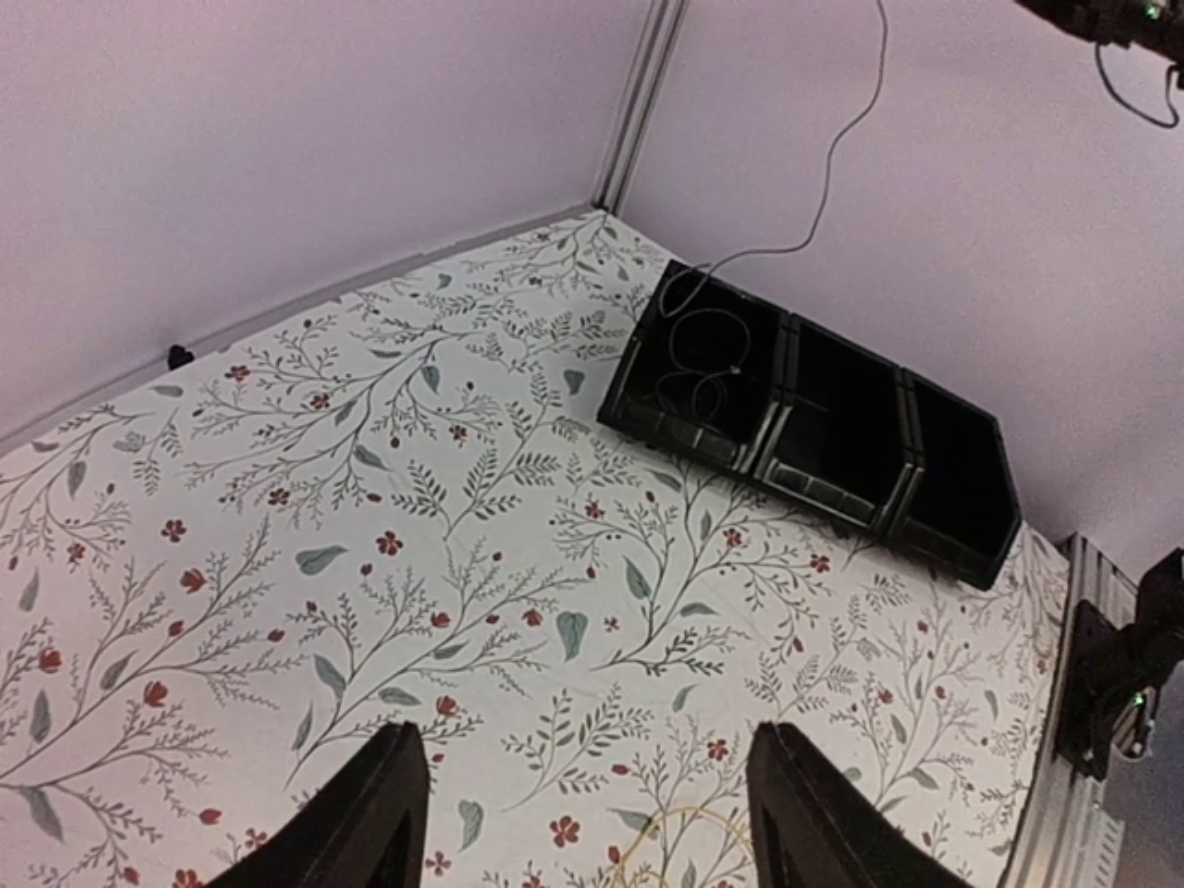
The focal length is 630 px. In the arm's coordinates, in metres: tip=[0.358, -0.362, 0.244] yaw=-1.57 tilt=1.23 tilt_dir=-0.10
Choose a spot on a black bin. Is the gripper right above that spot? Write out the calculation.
Black bin: at (833, 496)
Spot straight below the gripper: (456, 864)
Error right in the image ≈ 0.248 m
Error up in the image ≈ 0.256 m
Image right, in the arm's axes = (cos(yaw), sin(yaw)) = (cos(-1.57), sin(-1.57)) = (0.001, -1.000)
Image up, in the arm's axes = (-sin(yaw), cos(yaw)) = (1.000, 0.001)
Move = error right × image right + error up × image up = 0.248 × (0.001, -1.000) + 0.256 × (1.000, 0.001) = (0.256, -0.248) m
Target = tip + move = (0.358, -0.362) + (0.256, -0.248) = (0.614, -0.610) m
Distance to move = √(0.256² + (-0.248)²) = 0.356 m
Lined up (within 0.02 m)? 0.356 ≥ 0.02, so no
